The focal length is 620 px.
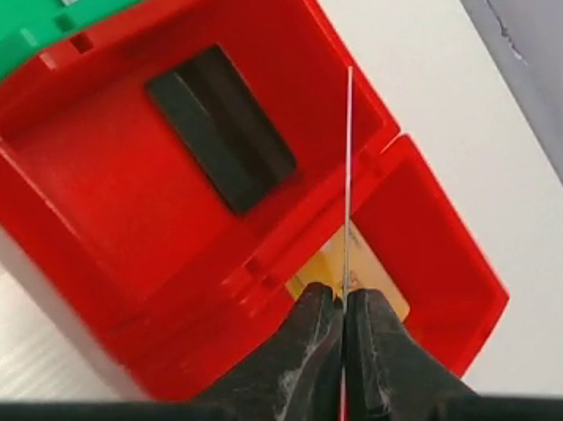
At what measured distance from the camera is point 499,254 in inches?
19.09

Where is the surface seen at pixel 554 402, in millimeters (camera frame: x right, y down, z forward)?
(15, 10, 32)

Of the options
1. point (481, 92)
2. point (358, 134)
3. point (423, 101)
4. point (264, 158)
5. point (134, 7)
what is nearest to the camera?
point (134, 7)

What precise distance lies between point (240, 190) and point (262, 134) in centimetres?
3.8

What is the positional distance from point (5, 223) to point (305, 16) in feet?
0.553

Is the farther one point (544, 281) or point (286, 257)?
point (544, 281)

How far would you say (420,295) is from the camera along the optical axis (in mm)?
386

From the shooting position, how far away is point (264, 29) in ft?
1.106

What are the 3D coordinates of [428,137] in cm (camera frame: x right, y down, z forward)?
(11.3, -5.5, 46.3)

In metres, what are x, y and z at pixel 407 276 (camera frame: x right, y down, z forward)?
(0.081, 0.042, 0.386)

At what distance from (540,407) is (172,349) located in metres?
0.258

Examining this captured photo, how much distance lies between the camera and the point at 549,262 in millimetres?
521

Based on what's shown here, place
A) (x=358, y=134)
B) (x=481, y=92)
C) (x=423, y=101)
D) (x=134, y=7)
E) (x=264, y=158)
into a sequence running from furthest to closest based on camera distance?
(x=481, y=92) → (x=423, y=101) → (x=264, y=158) → (x=358, y=134) → (x=134, y=7)

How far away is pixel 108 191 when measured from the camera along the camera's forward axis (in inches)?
12.55

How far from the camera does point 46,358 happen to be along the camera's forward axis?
29.5 centimetres

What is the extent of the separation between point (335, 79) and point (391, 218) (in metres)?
0.093

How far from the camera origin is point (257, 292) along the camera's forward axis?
0.268m

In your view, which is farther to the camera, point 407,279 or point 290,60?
point 407,279

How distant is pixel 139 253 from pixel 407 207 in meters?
0.150

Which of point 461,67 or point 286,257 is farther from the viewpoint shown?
point 461,67

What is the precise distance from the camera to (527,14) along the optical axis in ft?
1.720

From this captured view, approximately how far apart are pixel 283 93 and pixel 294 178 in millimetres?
49

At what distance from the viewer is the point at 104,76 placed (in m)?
0.305
